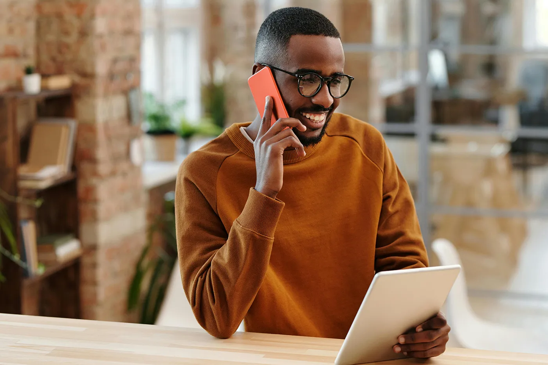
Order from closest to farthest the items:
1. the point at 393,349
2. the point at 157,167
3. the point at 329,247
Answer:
the point at 393,349, the point at 329,247, the point at 157,167

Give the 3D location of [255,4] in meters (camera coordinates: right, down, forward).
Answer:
(-0.15, -1.38, 5.14)

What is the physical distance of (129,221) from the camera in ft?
11.3

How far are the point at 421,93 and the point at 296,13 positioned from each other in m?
3.01

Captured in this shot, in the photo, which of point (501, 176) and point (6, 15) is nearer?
point (6, 15)

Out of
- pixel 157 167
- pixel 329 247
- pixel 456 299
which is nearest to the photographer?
pixel 329 247

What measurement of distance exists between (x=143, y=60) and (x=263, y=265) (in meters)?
4.43

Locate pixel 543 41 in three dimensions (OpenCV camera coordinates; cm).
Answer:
(165, -87, 407)

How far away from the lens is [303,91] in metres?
1.36

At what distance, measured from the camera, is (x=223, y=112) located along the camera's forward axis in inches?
201

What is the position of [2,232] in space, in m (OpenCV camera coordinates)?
(-1.13, 0.21, 2.76)

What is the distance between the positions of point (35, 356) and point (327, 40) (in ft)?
2.76

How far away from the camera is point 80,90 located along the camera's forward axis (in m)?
3.09

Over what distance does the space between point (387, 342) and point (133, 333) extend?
52 cm

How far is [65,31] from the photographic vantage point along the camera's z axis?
3037 mm

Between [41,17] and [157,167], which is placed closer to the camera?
[41,17]

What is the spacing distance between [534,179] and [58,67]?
295 cm

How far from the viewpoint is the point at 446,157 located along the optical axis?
4.34 meters

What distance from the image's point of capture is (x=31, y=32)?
304 centimetres

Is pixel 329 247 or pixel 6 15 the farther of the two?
pixel 6 15

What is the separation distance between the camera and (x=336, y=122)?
1.62 meters

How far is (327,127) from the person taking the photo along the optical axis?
1.59 m

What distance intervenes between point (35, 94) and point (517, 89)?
2907 mm
